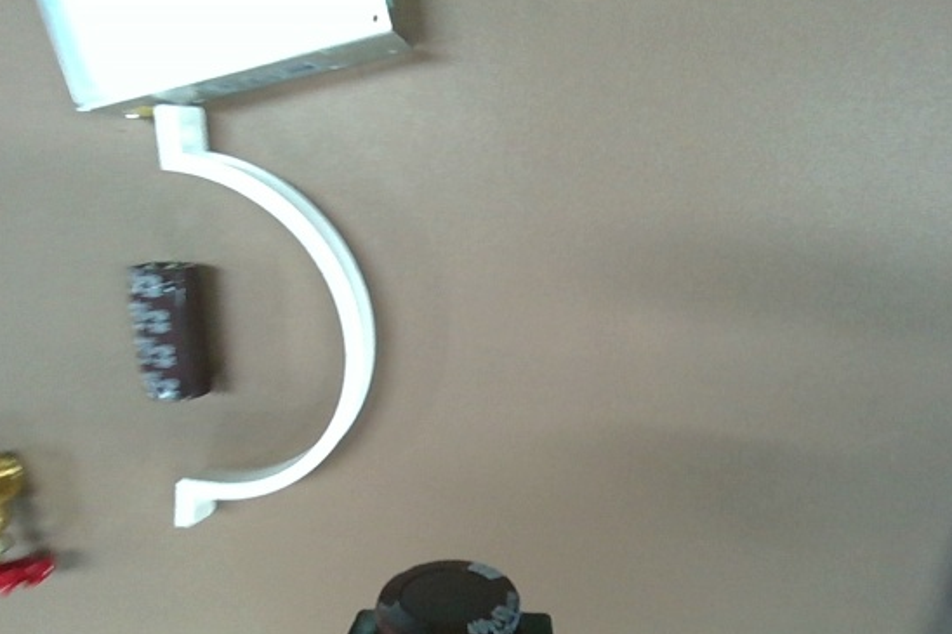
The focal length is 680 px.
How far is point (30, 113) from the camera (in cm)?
30.2
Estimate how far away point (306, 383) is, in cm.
33.5
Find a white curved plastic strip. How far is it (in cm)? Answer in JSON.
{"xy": [181, 125], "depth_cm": 28.0}
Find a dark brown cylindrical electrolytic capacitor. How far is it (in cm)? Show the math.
Pixel: (165, 289)
Edges: (163, 263), (176, 400)
Size in pixels = √((176 - 163)² + (400 - 263)²) = 138 px
Real size ≈ 6.2 cm
Distance from the camera = focal length × real size / size in pixels = 680 × 6.2 / 138 = 30.6 cm
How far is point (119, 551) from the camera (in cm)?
38.1
